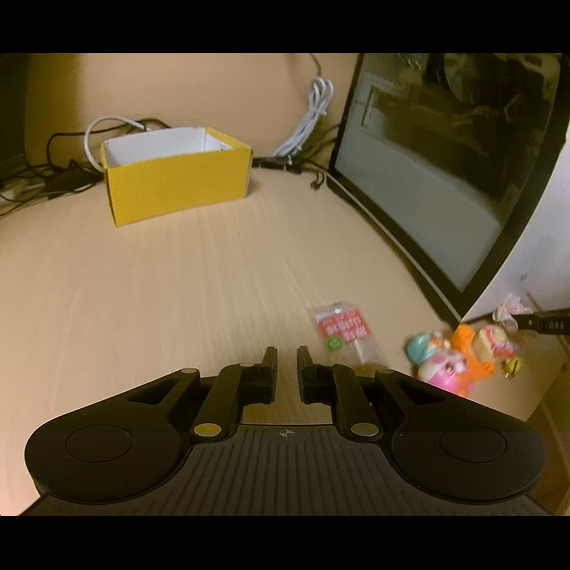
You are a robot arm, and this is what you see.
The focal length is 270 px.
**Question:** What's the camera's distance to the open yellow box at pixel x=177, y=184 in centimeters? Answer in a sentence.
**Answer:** It's roughly 26.3 cm from the lens.

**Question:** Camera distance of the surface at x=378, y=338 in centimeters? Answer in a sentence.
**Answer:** Its depth is about 21.2 cm.

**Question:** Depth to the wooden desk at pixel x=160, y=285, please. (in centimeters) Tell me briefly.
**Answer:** 20.7 cm.

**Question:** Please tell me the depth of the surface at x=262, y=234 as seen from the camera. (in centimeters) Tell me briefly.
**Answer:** Close to 28.6 cm.

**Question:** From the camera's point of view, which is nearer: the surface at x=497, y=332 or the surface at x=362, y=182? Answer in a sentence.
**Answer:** The surface at x=497, y=332 is nearer the lens.

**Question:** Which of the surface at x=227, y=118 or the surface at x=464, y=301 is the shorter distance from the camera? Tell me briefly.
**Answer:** The surface at x=464, y=301.

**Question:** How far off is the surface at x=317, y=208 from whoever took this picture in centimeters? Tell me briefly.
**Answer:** About 35.5 cm from the camera.

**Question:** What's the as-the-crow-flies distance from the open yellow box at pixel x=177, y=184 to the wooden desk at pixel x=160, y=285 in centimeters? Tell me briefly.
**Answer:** Roughly 12.6 cm.

